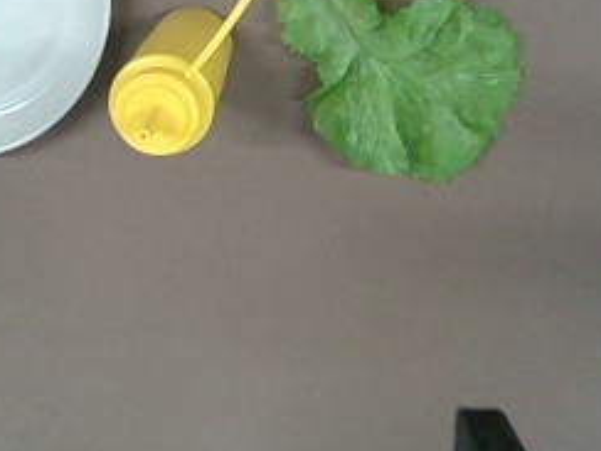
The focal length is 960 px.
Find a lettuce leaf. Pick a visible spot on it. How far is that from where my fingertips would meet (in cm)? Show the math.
Where the fingertips would meet: at (184, 432), depth ≈ 16.4 cm
Lettuce leaf: at (419, 82), depth ≈ 54.6 cm
Ahead = object depth − fingertip depth = 54.6 − 16.4 = 38.2 cm
Right of the fingertips ≈ 10.9 cm
Down from the fingertips ≈ -6.1 cm
Total distance = √(ahead² + right² + down²) = √(38.2² + 10.9² + (-6.1)²) = 40.2 cm
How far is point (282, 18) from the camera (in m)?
0.545
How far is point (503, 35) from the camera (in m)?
0.543
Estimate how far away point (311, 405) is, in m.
0.619
